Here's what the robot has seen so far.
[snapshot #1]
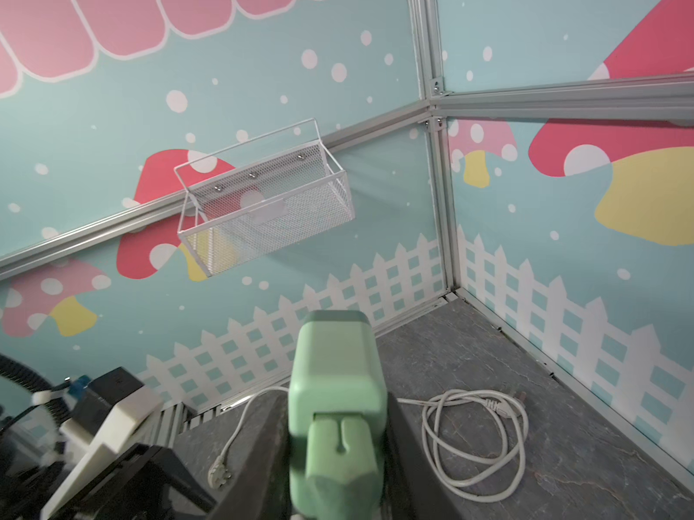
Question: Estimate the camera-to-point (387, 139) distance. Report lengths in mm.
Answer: about 591mm

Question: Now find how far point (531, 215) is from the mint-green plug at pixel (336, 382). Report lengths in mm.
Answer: about 520mm

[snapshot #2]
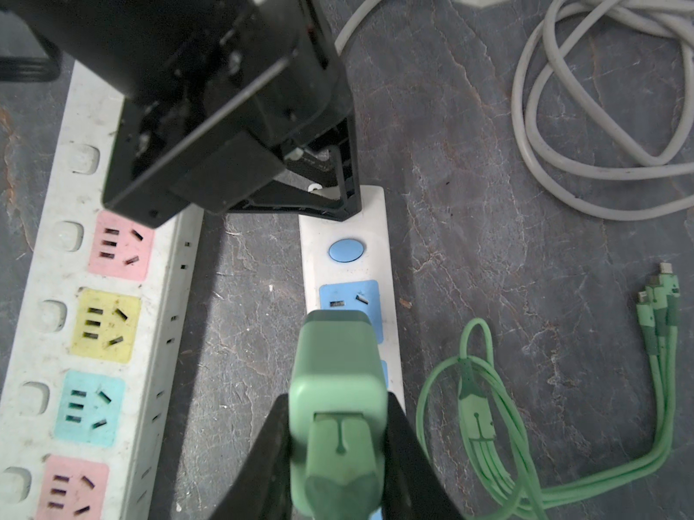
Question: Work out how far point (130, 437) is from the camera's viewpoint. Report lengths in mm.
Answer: about 156mm

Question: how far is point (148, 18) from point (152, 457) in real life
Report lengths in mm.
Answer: about 208mm

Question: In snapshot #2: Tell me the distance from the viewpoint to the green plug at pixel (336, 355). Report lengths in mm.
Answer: about 87mm

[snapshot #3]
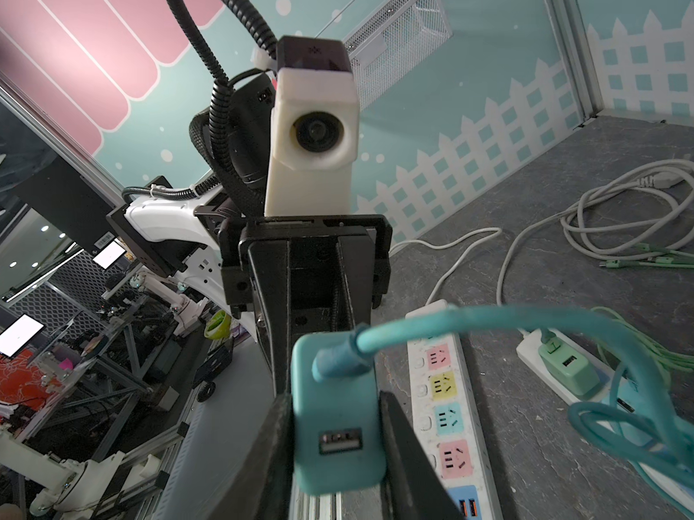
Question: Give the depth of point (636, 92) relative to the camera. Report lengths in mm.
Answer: about 574mm

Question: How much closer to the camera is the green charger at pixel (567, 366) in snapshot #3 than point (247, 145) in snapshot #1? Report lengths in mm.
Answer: 223mm

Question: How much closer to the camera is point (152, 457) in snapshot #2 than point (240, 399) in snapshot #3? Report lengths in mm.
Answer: 558mm

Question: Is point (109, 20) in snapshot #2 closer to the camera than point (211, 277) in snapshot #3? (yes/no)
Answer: yes

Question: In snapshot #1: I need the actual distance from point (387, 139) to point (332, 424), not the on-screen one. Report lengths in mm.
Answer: about 590mm

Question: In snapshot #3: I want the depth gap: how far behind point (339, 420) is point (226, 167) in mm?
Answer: about 109mm

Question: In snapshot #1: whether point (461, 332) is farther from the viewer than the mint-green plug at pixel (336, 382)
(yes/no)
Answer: yes

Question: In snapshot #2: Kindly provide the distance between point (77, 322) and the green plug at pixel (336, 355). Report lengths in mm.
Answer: about 161mm

